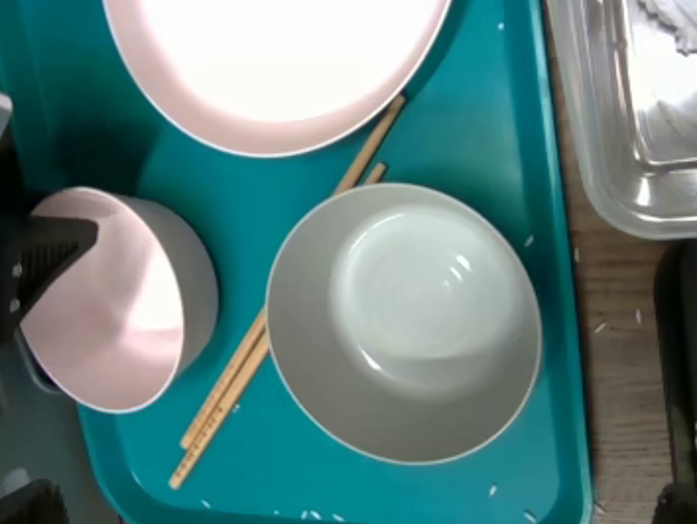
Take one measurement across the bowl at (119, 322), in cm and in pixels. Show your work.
Actual size ≈ 11.5 cm
Edges: (110, 412), (132, 199)
Size in the image = √((132 - 110)² + (412 - 199)²) = 214 px
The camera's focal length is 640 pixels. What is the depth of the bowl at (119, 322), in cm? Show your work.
Distance from the camera = focal length × actual size / size in the image = 640 × 11.5 / 214 = 34.4 cm
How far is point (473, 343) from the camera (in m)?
0.30
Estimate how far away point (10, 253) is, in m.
0.28
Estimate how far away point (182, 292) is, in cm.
32.0
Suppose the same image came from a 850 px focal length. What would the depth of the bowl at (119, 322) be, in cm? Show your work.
Distance from the camera = focal length × actual size / size in the image = 850 × 11.5 / 214 = 45.7 cm
